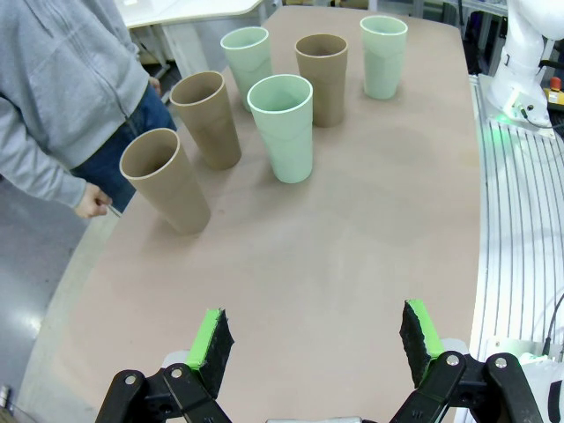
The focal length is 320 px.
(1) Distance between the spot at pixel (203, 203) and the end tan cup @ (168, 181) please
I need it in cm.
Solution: 10.3 cm
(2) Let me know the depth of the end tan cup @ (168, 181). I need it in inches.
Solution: 15.0 in
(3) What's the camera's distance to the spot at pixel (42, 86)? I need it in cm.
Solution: 46.9 cm
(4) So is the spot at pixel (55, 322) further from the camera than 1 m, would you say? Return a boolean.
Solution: True
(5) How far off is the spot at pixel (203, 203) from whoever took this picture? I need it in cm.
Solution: 48.0 cm
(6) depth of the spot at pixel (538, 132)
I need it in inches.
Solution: 27.5 in
